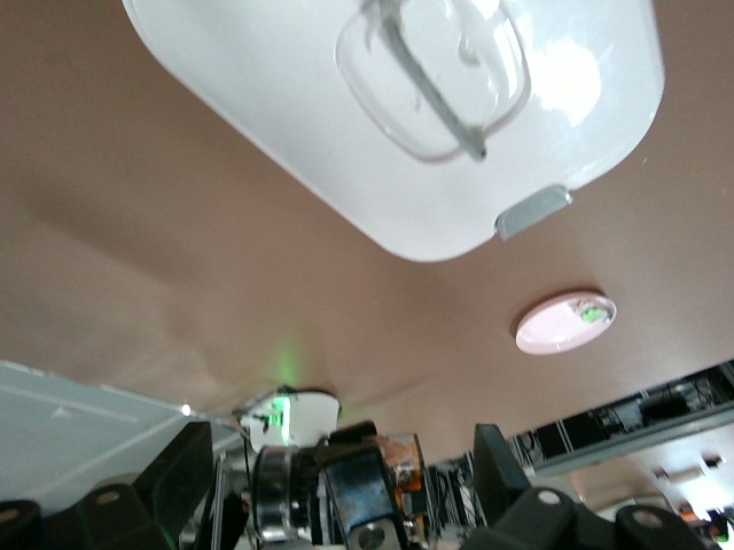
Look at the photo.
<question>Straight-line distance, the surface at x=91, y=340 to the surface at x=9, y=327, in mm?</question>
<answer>102 millimetres</answer>
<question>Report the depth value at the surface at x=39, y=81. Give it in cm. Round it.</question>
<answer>39 centimetres</answer>
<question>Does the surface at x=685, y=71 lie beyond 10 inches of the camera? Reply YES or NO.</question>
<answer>YES</answer>
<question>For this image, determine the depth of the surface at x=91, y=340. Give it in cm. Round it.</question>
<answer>68 centimetres</answer>
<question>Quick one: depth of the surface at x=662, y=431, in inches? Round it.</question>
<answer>67 inches</answer>
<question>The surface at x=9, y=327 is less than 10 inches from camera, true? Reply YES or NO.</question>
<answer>NO</answer>
